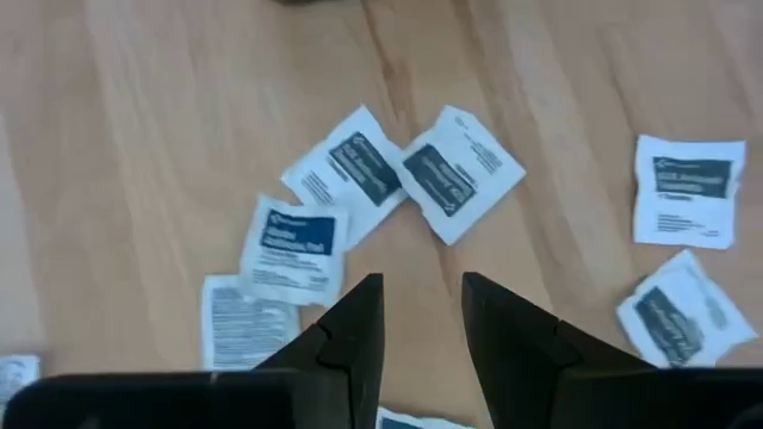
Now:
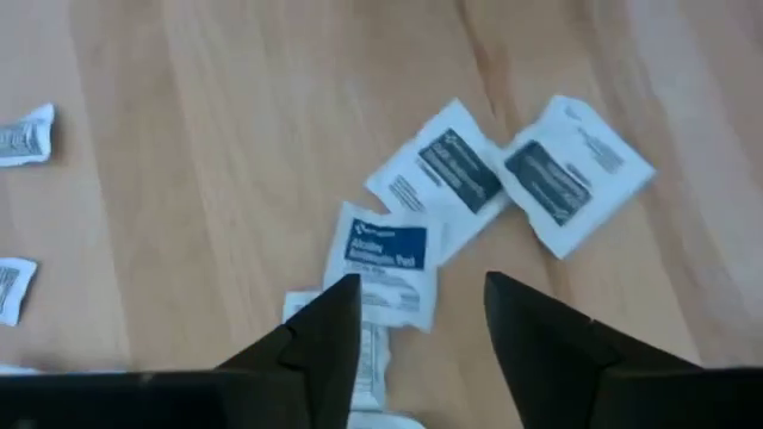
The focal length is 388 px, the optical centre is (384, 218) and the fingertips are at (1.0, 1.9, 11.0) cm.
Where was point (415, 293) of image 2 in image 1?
[323, 275]
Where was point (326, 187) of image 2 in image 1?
[244, 182]
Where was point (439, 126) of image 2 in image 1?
[348, 129]
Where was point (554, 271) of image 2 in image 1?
[445, 255]
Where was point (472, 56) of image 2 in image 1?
[380, 70]
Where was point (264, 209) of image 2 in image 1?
[185, 201]
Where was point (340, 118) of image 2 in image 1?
[259, 119]
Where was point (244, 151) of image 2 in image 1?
[168, 148]
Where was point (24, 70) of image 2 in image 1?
out of view
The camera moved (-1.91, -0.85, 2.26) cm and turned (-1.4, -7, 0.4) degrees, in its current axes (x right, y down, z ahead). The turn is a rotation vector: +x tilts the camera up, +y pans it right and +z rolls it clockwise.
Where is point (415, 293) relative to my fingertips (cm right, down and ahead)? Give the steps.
Same point in image 1: (323, 275)
Lens distortion: small
Corrected for the turn = (323, 275) rotated by (1.4, 7, -0.4) degrees = (371, 265)
Parallax in x = 371 - 415 = -44 px
Pixels from centre = 371 - 384 = -13 px
Depth = (focal length * move right - pixels from centre * move ahead) / parallax = (388 * (-1.91) - (-13) * 2.26) / (-44) = (-741.08 - (-29.38)) / (-44) = -711.7 / (-44) = 16.2 cm
Right of the camera = (x - centre x) * depth / focal length = (415 - 384) * 16.2 / 388 = 1.3 cm
Down from the camera = (y - centre y) * depth / focal length = (293 - 218) * 16.2 / 388 = 3.1 cm
From the fingertips = (right, down, depth) - fingertips = (1.3, 3.1, 16.2) - (1.0, 1.9, 11.0) = (0.3, 1.2, 5.2) cm
Between the fingers? no
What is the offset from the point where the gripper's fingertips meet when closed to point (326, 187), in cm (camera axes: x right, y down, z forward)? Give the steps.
Same point in image 1: (244, 182)
Lens distortion: small
Corrected for the turn = (244, 182) rotated by (1.4, 7, -0.4) degrees = (295, 175)
Parallax in x = 295 - 326 = -31 px
Pixels from centre = 295 - 384 = -89 px
Depth = (focal length * move right - pixels from centre * move ahead) / parallax = (388 * (-1.91) - (-89) * 2.26) / (-31) = (-741.08 - (-201.14)) / (-31) = -539.94 / (-31) = 17.4 cm
Right of the camera = (x - centre x) * depth / focal length = (326 - 384) * 17.4 / 388 = -2.6 cm
Down from the camera = (y - centre y) * depth / focal length = (187 - 218) * 17.4 / 388 = -1.4 cm
From the fingertips = (right, down, depth) - fingertips = (-2.6, -1.4, 17.4) - (1.0, 1.9, 11.0) = (-3.6, -3.3, 6.4) cm
Between the fingers? no
